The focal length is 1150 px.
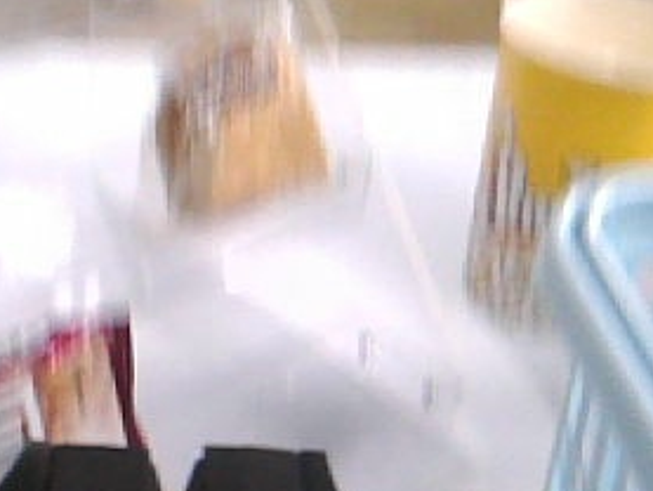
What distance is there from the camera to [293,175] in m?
0.539

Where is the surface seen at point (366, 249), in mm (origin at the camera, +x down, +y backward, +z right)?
(2, -726, 24)

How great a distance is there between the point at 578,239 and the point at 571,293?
0.101 feet

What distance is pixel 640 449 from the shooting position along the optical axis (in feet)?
1.116

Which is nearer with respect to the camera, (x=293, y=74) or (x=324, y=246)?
(x=293, y=74)

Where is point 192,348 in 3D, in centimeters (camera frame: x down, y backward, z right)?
(5.6, -62.5, -7.3)

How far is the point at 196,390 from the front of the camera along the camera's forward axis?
0.596 meters

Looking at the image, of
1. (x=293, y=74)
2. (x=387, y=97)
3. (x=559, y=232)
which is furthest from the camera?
(x=387, y=97)

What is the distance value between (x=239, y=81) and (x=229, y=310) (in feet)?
0.589

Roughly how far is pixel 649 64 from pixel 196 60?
21.6 cm

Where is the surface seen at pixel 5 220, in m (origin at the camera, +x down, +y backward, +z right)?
(-0.016, -0.703, -0.199)

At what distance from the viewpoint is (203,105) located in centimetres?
50.8

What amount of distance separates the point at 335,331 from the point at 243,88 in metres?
0.185

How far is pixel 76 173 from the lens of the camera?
0.757 metres

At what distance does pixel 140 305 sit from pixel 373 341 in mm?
133

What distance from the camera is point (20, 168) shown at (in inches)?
29.72

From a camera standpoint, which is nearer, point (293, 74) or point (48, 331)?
point (48, 331)

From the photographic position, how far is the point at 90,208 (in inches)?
28.51

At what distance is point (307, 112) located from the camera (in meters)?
0.544

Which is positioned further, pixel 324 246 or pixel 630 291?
pixel 324 246

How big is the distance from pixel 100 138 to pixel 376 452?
1.102 ft

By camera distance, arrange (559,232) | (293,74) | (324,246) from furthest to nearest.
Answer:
1. (324,246)
2. (293,74)
3. (559,232)

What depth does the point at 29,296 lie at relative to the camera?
2.107ft
